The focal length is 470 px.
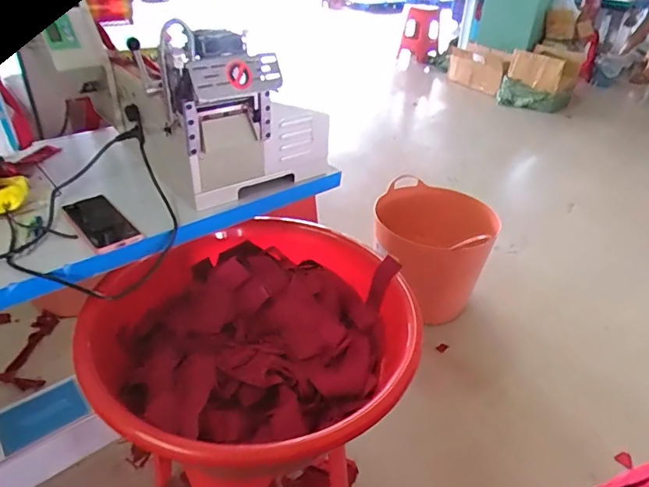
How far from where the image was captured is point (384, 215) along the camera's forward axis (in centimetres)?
170.3

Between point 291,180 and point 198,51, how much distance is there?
1.035 ft

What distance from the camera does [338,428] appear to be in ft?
1.98

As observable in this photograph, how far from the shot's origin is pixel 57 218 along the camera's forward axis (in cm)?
79.1

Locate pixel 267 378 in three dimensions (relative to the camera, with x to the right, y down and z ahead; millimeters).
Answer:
(-89, 213, 740)

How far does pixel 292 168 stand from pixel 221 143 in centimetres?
18.1

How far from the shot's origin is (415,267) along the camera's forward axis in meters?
1.49

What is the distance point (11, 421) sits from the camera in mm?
1251

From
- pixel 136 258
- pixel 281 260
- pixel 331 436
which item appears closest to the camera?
pixel 331 436

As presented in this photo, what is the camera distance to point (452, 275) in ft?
4.96

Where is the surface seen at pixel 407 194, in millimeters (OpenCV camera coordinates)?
(305, -179, 1728)

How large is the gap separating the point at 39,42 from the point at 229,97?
43.1cm

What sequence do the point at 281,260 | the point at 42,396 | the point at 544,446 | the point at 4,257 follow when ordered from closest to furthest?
the point at 4,257, the point at 281,260, the point at 42,396, the point at 544,446

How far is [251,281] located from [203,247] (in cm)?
18.0

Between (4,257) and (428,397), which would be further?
(428,397)

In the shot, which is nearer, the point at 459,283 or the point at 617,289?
the point at 459,283

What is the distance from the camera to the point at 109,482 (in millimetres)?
1162

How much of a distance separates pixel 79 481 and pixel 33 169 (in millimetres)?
764

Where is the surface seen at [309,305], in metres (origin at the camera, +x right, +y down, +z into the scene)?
(-0.027, 0.111, 0.845)

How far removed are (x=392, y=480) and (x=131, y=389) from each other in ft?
2.70

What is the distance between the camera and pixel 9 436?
1.23 m

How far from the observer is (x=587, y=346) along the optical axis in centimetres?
170.9

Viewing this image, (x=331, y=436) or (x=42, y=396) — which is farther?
(x=42, y=396)
